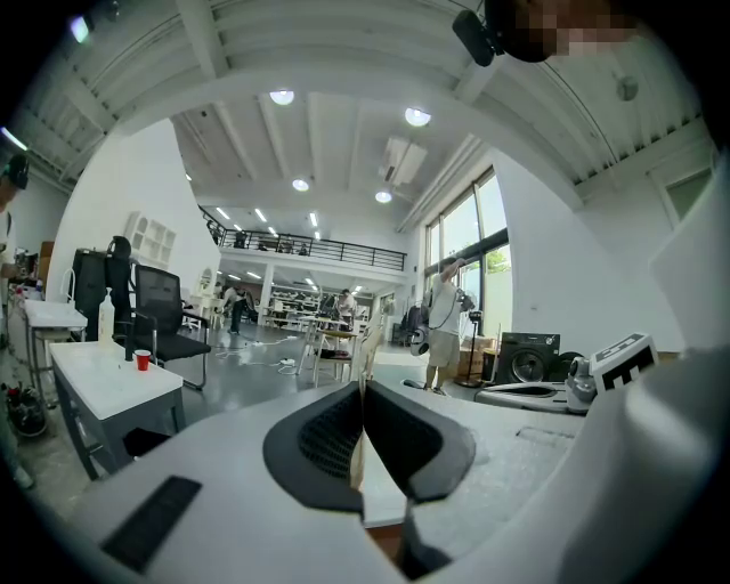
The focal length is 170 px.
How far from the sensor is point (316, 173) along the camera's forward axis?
5.16 m

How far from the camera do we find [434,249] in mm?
5137

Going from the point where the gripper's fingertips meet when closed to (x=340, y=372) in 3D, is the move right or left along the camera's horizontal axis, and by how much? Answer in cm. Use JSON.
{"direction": "left", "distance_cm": 29.9}

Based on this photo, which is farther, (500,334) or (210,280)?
(210,280)

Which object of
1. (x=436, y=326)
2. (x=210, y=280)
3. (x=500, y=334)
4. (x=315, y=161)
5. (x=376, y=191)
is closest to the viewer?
(x=436, y=326)

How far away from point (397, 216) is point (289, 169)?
4414 millimetres

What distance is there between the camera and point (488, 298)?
2.94 m

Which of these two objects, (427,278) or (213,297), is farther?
(427,278)

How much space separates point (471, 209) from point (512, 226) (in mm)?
1661

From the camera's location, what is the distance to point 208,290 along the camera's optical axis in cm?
351.5

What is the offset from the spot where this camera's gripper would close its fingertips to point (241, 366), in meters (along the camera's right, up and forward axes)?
(-1.553, -0.855, 1.715)

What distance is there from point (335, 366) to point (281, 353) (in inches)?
51.23

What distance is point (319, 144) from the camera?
13.531ft

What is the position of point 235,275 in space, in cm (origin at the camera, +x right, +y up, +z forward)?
(-496.2, 75.4, 579.0)

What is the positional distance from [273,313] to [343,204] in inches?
183.25

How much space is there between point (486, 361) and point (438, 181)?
4.25 meters

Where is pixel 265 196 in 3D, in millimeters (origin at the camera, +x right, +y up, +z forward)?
(-3716, 3710, 5499)

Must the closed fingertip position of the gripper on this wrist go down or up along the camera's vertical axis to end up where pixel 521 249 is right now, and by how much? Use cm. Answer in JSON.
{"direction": "up", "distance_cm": 74.9}

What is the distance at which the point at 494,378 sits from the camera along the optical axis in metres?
1.93

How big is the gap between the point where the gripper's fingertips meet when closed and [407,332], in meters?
5.30

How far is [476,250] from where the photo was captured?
324.4cm

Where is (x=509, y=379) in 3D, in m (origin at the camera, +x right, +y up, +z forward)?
(1.500, -0.873, 1.368)

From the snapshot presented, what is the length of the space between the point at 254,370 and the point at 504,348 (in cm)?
283.8

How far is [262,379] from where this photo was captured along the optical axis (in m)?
1.65

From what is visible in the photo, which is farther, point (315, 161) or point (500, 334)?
point (315, 161)

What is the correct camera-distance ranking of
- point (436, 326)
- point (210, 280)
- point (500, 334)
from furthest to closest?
point (210, 280) → point (500, 334) → point (436, 326)

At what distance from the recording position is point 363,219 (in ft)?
20.55
